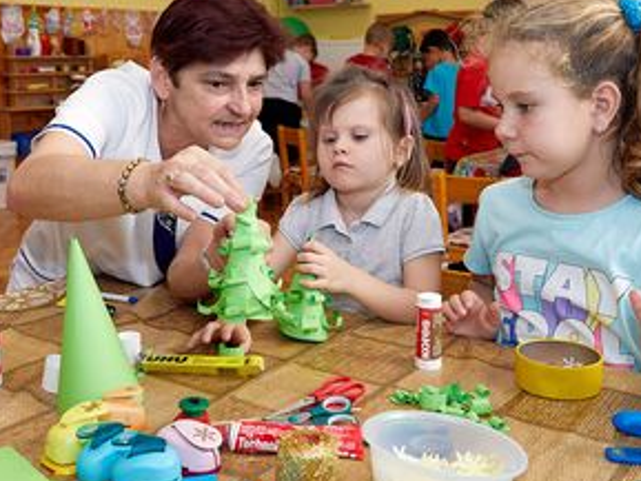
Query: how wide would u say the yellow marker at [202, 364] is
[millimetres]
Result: I'd put it at 22 mm.
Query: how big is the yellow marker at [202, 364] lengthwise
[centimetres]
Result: It measures roughly 15.1 cm.
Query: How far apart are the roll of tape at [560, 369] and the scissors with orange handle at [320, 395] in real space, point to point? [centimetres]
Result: It comes to 27.3 cm.
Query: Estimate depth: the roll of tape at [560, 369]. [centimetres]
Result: Close to 116.4 cm.
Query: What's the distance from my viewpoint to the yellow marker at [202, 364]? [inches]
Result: Around 49.1 in.
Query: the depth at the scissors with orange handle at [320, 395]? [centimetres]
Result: That's 117.0 cm.
